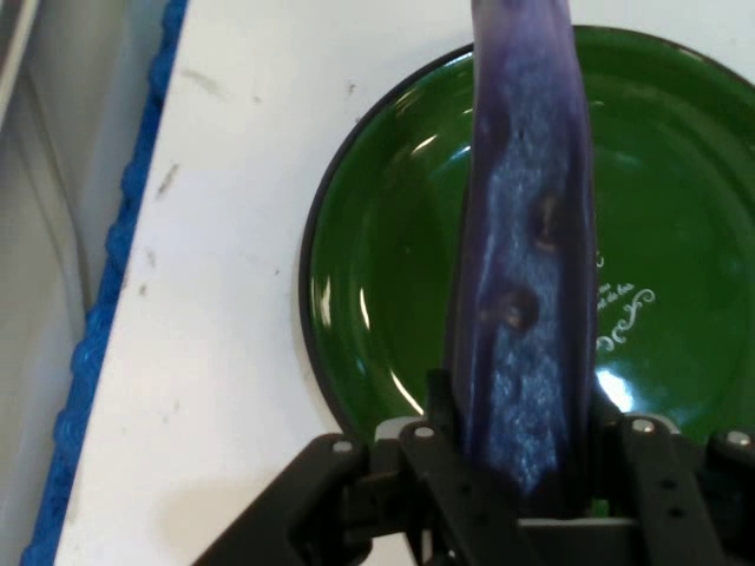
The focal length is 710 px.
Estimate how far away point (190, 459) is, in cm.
31.5
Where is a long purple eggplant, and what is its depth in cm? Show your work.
Pixel: (520, 347)
Edges: (460, 254), (594, 260)
Span in the image = sqrt((594 - 460)^2 + (260 - 254)^2) = 134 px
True span ≈ 3.0 cm
Depth = focal length * true span / span in the image = 710 * 3.0 / 134 = 15.9 cm
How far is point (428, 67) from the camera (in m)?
0.315
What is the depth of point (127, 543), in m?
0.309
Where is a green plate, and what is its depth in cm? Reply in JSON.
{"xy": [673, 114], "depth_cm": 32.0}
